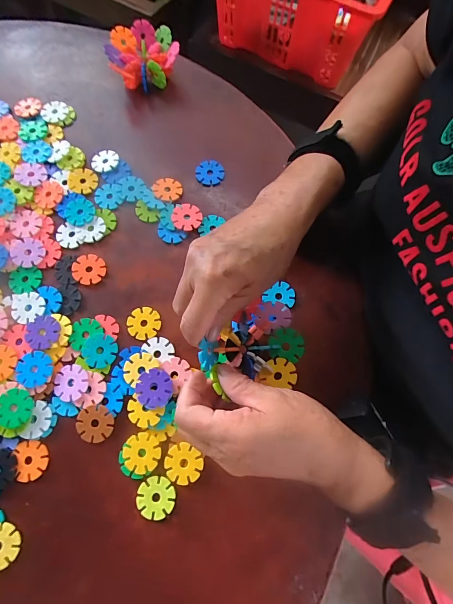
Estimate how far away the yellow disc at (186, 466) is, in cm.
27.9
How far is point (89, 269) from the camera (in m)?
0.330
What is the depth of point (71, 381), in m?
0.293
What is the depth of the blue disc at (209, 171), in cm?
36.8
